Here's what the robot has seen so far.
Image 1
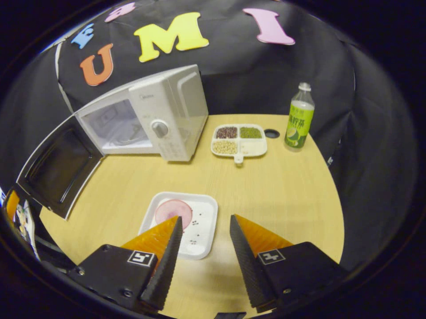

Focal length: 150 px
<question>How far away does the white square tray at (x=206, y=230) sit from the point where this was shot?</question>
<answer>23.5 cm.</answer>
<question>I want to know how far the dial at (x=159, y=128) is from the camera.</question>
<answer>28.5 cm.</answer>
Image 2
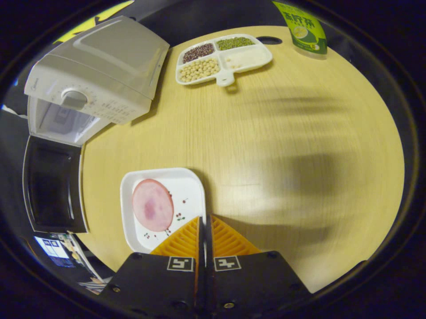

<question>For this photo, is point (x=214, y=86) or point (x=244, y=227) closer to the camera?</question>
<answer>Point (x=244, y=227).</answer>
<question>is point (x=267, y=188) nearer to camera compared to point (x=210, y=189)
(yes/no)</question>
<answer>Yes.</answer>
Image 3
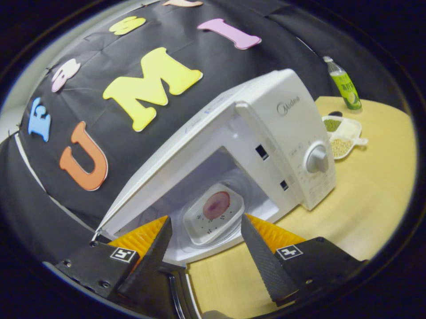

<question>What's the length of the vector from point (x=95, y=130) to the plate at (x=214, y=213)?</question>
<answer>62.0 cm.</answer>
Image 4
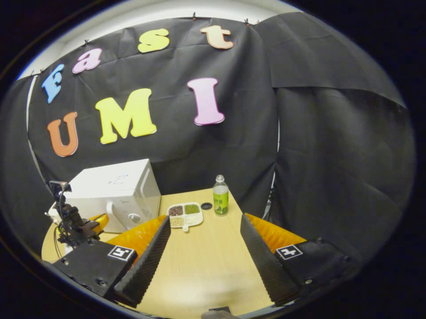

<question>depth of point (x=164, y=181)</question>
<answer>83.6 cm.</answer>
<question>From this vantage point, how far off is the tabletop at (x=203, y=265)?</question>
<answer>33.1 cm.</answer>
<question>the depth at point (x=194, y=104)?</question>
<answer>71.6 cm.</answer>
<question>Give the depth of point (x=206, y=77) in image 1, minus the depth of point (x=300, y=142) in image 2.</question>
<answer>41.8 cm.</answer>
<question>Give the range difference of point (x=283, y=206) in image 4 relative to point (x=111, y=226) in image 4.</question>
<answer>47.8 cm.</answer>
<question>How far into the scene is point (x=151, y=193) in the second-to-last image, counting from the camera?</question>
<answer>16.5 cm.</answer>
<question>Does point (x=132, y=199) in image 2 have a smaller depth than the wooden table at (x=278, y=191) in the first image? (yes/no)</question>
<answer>Yes.</answer>
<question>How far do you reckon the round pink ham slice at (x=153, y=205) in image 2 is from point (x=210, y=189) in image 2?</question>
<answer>8.6 cm.</answer>
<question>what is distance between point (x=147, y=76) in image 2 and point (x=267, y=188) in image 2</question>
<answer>26.3 cm.</answer>
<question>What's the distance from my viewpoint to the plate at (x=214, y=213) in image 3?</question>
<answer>32.7 cm.</answer>
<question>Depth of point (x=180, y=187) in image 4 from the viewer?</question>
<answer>87.2 cm.</answer>
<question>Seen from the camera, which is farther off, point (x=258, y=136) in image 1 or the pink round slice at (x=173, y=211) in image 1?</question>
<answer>Point (x=258, y=136) in image 1.</answer>
